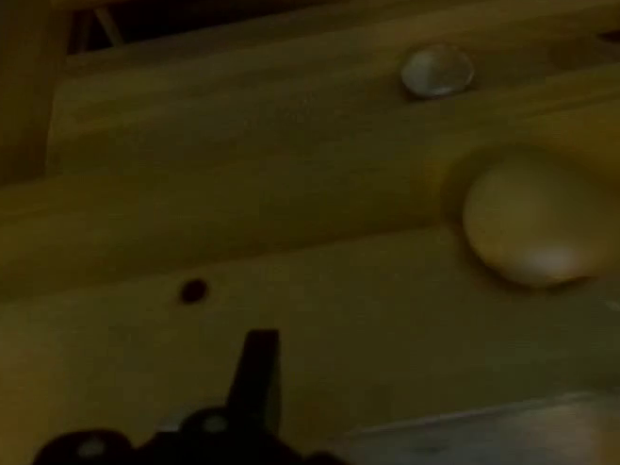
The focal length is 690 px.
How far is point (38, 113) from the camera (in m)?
0.49
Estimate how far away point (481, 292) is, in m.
0.21
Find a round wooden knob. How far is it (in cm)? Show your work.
Position in the image: (542, 222)
Opposite edges: (463, 215), (618, 234)
Apparent size = √((618 − 463)² + (234 − 215)²) = 156 px
Actual size ≈ 4.5 cm
Depth = focal length × actual size ÷ apparent size = 690 × 4.5 ÷ 156 = 19.9 cm
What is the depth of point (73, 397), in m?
0.21
